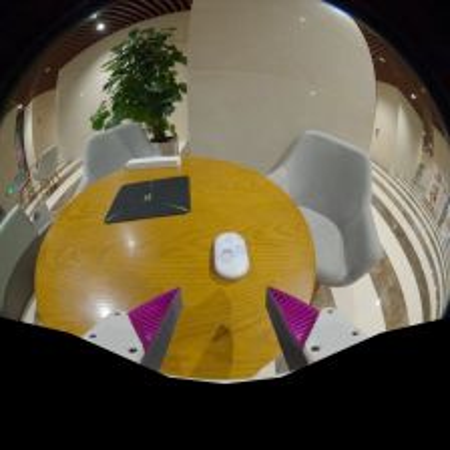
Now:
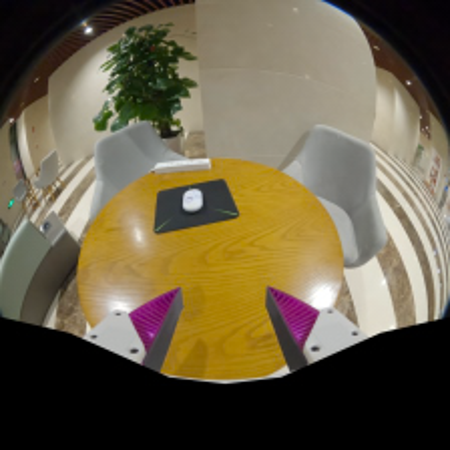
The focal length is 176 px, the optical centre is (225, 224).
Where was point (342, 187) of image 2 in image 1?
[333, 198]
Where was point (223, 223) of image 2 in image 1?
[170, 218]
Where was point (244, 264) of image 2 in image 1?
[177, 263]
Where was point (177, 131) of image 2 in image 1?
[171, 137]
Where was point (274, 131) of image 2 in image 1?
[261, 136]
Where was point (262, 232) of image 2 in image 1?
[210, 230]
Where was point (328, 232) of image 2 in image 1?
[298, 236]
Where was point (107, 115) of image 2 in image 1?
[104, 115]
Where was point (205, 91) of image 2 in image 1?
[192, 92]
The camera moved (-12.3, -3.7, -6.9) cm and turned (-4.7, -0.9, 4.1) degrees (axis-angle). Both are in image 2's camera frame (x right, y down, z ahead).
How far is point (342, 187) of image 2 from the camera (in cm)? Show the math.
Match in image 1: (333, 198)
Lens distortion: too large to triangulate
Depth ≈ 94.9 cm
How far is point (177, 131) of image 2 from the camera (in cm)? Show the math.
Match in image 1: (171, 137)
Lens distortion: too large to triangulate
Depth ≈ 180.6 cm
